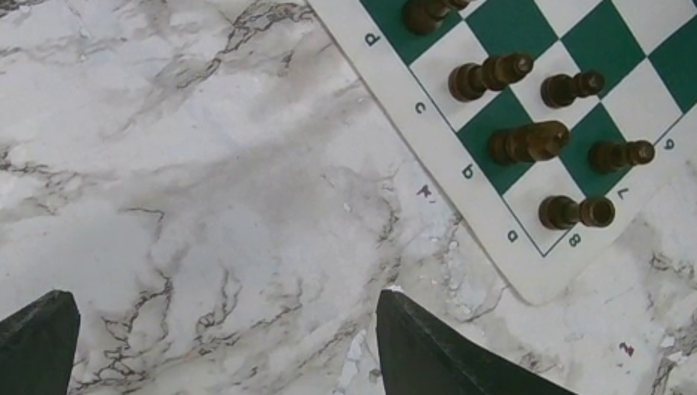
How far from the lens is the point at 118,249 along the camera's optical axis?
243 millimetres

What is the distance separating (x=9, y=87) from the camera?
0.752ft

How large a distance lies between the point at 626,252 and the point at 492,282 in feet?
0.258

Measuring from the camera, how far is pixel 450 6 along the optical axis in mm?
268

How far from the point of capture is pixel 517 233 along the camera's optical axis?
316 millimetres

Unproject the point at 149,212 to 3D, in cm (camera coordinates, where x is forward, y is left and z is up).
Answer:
(24.9, 7.9, -0.6)

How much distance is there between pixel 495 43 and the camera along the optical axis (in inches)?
12.33

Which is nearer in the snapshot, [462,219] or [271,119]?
[271,119]

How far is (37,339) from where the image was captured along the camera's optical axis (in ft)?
0.367

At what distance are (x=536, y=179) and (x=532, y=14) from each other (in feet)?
0.256

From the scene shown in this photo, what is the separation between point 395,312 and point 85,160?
158mm

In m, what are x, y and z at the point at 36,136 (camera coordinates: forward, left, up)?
(0.233, 0.119, 0.023)

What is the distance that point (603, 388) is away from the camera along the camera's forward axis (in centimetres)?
33.5

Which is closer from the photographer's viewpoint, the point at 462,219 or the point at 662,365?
the point at 462,219

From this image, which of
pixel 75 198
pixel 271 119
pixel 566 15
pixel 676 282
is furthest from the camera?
pixel 676 282

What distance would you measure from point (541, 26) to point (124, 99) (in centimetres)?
19.8

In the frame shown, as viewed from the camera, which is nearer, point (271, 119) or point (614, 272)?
point (271, 119)

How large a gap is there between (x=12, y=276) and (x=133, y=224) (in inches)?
1.94

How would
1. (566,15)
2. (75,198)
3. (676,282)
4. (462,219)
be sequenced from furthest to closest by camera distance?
(676,282) → (566,15) → (462,219) → (75,198)

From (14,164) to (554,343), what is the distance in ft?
0.843

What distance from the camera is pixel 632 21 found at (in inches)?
13.59

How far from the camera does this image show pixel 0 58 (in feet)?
0.749

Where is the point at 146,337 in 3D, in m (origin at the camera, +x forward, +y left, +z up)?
(0.247, 0.080, -0.056)
